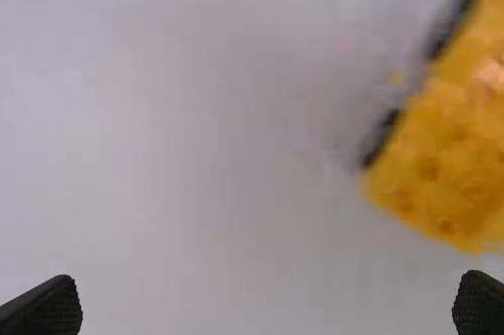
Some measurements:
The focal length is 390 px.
TCP correction for the yellow car at pixel x=484, y=119: 75 millimeters to the right, 24 millimeters up
